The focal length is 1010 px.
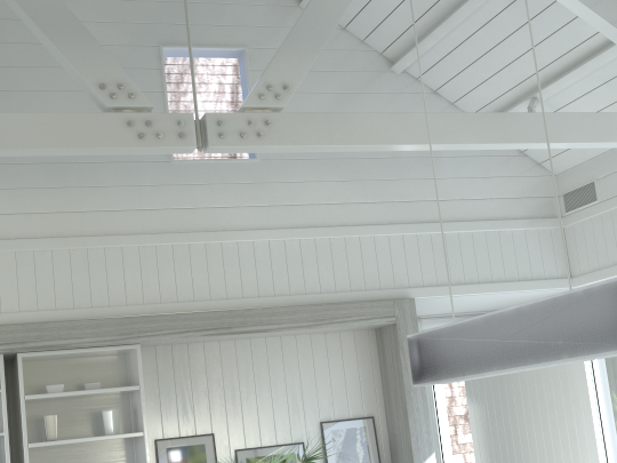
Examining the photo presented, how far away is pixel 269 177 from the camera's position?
842 cm

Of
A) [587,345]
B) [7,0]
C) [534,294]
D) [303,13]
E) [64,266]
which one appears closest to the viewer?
[587,345]

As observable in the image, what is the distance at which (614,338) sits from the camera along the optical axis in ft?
12.8

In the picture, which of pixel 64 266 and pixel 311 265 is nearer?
pixel 64 266

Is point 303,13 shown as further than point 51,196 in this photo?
No

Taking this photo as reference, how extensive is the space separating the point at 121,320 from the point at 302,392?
1.75 metres

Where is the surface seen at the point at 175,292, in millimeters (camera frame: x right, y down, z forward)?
(-1055, 481, 7924)

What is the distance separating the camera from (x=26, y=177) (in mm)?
7704

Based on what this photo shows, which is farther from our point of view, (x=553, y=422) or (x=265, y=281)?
(x=553, y=422)

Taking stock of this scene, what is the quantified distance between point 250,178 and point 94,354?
1924mm

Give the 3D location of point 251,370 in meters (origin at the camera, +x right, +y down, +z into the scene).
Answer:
(-0.47, 1.17, 8.37)

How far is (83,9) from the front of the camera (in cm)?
817

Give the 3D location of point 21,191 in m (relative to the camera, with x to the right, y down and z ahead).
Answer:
(-2.21, -0.31, 7.66)

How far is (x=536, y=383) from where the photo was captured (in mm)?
9820

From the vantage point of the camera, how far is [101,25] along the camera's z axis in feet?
26.9

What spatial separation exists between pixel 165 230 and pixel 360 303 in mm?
1728

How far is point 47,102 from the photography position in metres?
7.89

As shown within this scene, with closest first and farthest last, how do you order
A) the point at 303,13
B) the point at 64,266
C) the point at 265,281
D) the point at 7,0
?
the point at 7,0 → the point at 303,13 → the point at 64,266 → the point at 265,281

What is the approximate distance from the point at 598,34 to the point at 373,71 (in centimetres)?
211

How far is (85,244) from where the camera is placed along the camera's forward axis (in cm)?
773

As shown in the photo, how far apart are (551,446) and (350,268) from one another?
284 cm

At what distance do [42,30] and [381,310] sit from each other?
3.92 metres

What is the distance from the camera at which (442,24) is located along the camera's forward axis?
817 cm
